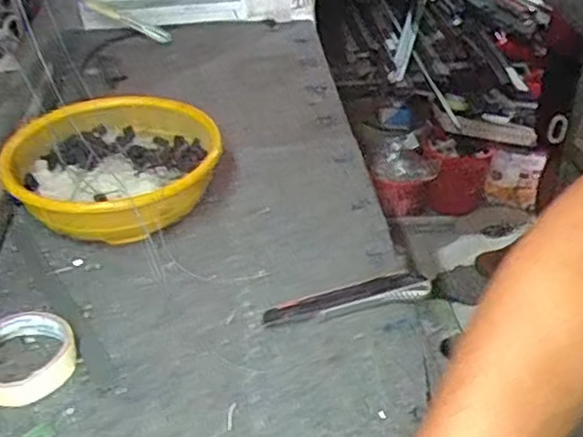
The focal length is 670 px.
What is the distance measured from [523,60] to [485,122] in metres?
0.331

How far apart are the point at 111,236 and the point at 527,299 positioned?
44.9 cm

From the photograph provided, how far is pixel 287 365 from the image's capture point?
22.95 inches

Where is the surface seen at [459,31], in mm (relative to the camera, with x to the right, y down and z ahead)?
(582, -647, 2320)

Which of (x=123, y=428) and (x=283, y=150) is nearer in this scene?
(x=123, y=428)

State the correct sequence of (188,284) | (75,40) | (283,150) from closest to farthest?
(188,284) < (283,150) < (75,40)

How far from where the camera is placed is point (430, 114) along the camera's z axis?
242.4 centimetres

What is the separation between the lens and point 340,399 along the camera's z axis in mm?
556

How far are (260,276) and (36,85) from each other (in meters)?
0.316

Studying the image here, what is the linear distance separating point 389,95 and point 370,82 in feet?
0.345

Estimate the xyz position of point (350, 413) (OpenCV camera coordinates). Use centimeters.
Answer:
(4.7, 15.8, 54.4)

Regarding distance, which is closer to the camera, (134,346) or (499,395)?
(499,395)

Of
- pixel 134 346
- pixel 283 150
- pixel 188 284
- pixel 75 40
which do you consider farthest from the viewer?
pixel 75 40

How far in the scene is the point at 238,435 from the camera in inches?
20.64

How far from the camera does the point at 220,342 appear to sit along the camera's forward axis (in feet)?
1.973

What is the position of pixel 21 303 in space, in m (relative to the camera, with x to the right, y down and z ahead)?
(-0.246, 0.077, 0.621)

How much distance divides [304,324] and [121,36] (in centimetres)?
60.7

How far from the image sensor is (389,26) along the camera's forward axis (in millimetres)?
2200

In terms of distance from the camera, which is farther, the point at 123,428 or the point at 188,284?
the point at 188,284

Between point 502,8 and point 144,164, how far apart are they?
2013 millimetres

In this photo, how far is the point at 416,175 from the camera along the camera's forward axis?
215.7 cm

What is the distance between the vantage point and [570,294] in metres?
0.326

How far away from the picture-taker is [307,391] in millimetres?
562
